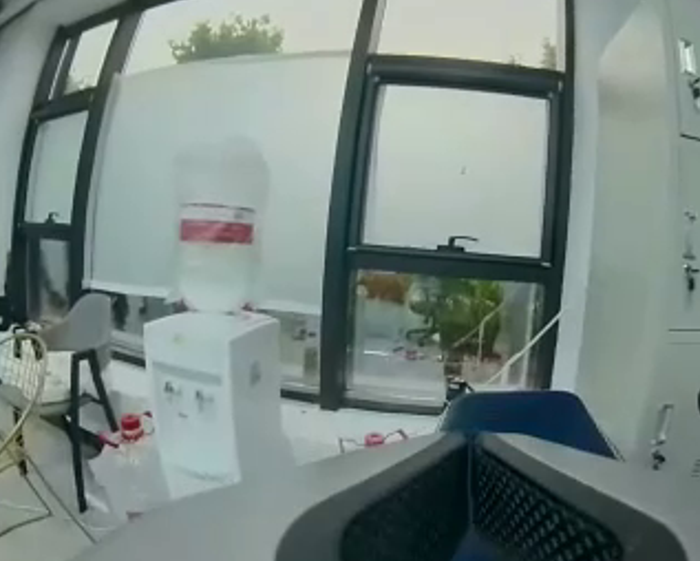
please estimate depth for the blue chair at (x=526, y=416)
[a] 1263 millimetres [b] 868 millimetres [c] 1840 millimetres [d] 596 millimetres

[d]

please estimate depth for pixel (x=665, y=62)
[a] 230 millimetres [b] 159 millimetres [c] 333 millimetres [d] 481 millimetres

[d]

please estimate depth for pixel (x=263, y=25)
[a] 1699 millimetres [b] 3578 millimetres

[a]

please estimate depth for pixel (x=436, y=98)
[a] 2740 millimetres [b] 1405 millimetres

[b]

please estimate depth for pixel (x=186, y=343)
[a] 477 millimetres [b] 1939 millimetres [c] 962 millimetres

[c]

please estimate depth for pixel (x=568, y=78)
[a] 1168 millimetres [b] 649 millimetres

[a]

